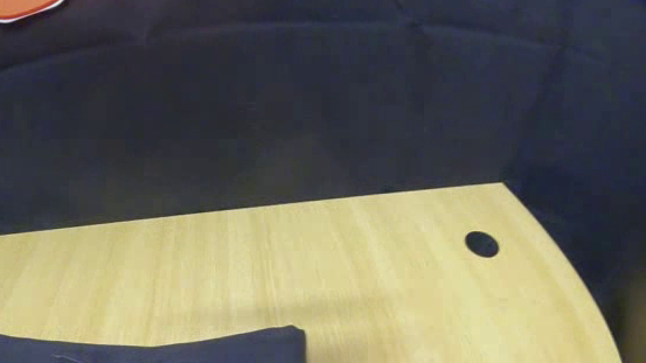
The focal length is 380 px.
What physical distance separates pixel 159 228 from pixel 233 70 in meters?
0.30

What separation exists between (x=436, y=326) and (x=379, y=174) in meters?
0.26

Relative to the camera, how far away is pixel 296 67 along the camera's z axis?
44.0 centimetres

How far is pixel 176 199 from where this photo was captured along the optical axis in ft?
1.76

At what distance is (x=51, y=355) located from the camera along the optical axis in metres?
0.28

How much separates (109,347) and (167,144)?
310 millimetres

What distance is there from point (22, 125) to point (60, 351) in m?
0.37

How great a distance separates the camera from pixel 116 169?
1.592ft

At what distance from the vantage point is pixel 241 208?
1.871 feet

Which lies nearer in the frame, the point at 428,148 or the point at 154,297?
the point at 154,297

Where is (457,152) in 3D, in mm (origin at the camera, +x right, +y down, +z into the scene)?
(217, -56, 566)

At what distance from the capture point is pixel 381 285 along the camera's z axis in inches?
17.76

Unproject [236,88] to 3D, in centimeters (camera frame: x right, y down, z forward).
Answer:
(-9.8, -13.2, 44.5)

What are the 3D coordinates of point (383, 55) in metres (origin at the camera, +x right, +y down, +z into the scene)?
(0.089, -0.175, 0.448)

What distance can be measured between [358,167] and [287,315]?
259 millimetres

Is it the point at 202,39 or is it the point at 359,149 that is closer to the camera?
the point at 202,39

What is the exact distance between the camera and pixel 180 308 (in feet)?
1.32

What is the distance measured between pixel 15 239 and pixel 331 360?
58.3 centimetres

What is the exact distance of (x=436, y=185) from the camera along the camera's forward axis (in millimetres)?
602

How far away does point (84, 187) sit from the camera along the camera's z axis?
0.49 metres

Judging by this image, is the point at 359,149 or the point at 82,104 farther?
the point at 359,149
